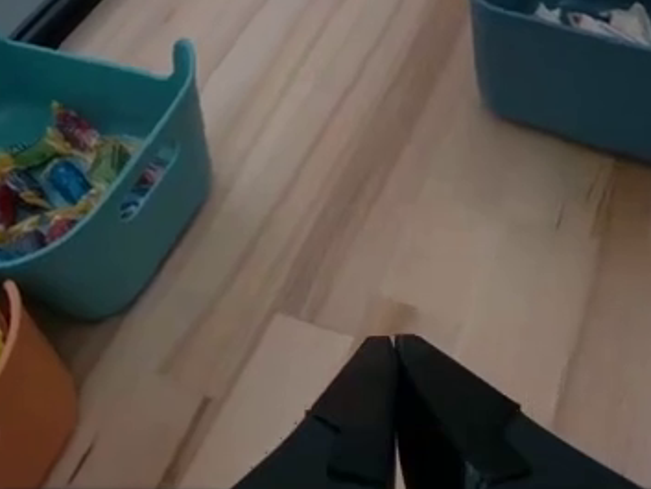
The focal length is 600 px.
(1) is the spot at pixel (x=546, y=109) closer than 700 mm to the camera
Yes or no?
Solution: Yes.
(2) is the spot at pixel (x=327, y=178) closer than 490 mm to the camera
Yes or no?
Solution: Yes.
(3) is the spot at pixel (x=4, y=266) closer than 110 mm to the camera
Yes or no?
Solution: No.
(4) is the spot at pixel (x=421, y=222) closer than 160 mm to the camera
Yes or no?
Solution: No.
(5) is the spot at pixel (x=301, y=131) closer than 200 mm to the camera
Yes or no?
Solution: No.
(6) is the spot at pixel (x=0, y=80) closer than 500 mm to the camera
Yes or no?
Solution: Yes.
